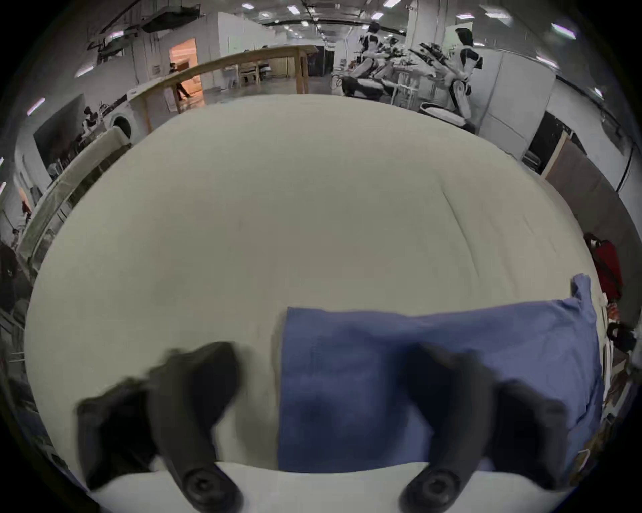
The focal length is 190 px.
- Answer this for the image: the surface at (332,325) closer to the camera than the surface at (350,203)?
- yes
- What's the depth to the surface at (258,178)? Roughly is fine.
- 19 cm
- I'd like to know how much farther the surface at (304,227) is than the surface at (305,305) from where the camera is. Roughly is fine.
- 4 cm
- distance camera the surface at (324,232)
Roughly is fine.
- 15 cm
